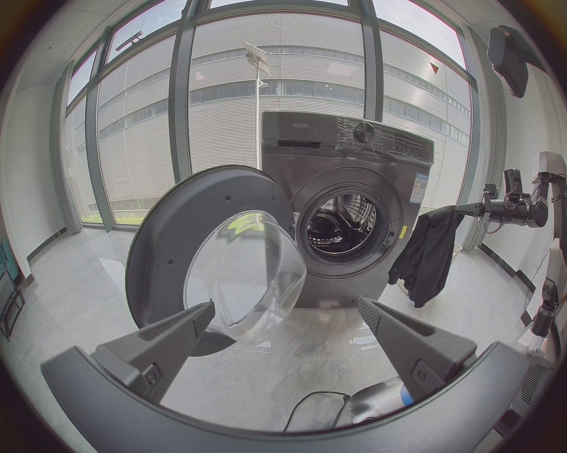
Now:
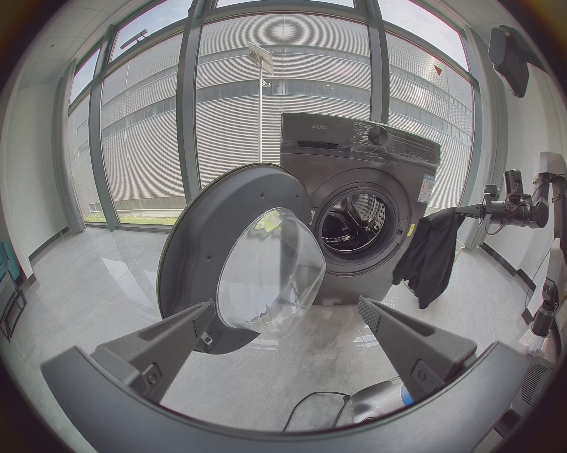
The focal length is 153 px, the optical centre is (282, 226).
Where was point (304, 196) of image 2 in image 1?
[283, 198]
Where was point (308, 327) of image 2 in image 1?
[297, 330]
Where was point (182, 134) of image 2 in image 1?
[174, 136]
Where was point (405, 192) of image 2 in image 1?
[396, 192]
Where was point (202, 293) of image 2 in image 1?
[166, 298]
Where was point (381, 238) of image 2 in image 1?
[372, 240]
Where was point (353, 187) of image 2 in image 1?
[340, 187]
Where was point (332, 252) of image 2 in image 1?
[321, 254]
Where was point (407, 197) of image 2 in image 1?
[398, 197]
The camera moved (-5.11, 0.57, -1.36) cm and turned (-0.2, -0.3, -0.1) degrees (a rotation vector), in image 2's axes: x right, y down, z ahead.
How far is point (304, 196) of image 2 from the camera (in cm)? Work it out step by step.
Match in image 1: (283, 198)
Lens distortion: small
Without the rotation = (283, 198) rotated by (0.2, 0.3, 0.1) degrees = (284, 197)
Disparity in x = 284 - 304 = -20 px
Pixels from centre = 284 - 282 = 2 px
Depth = (focal length × move right - pixels from centre × move ahead) / disparity = (153 × (-5.11) - 2 × (-1.36)) / (-20) = (-781.83 - (-2.72)) / (-20) = -779.11 / (-20) = 39.0 cm
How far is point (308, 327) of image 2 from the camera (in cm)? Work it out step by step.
Match in image 1: (297, 330)
Lens distortion: too large to triangulate
Depth ≈ 64.2 cm
